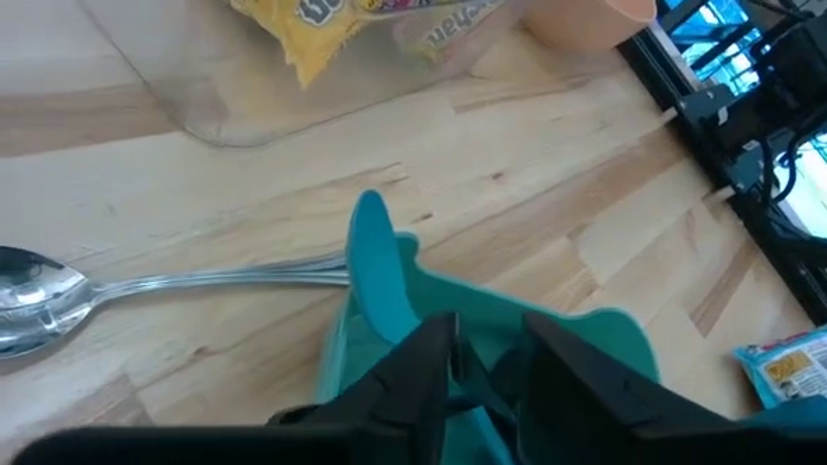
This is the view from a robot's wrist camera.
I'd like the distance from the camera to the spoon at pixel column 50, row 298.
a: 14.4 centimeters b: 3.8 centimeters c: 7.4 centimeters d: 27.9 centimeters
a
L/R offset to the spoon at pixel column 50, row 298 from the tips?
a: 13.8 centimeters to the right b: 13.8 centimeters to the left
b
